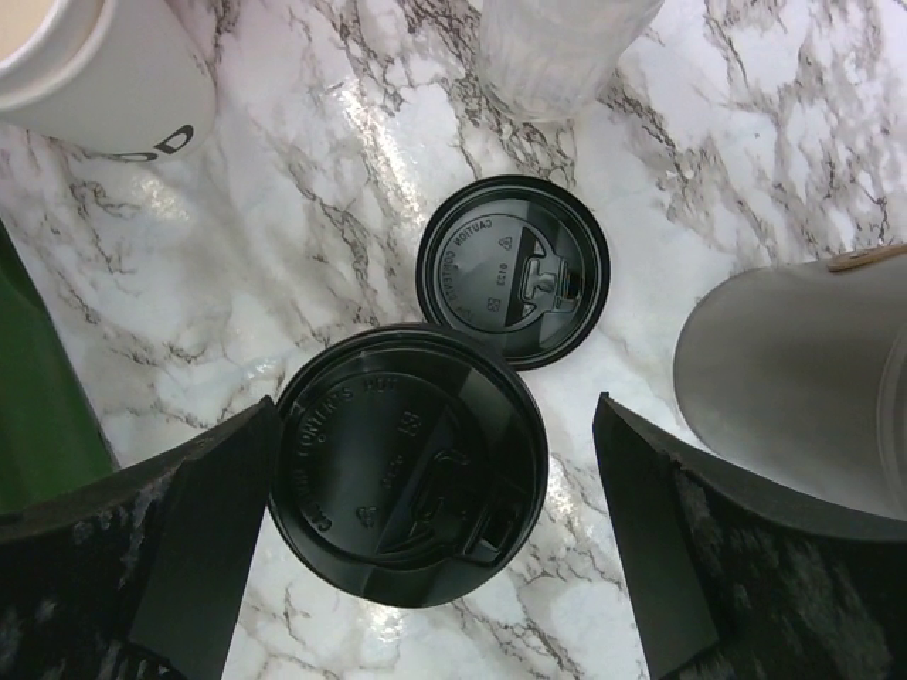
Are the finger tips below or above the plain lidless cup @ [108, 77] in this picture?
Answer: Below.
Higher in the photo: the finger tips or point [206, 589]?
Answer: The finger tips.
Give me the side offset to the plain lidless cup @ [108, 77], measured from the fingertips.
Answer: Left: 108 mm.
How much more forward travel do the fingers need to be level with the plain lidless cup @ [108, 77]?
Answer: About 103 mm.
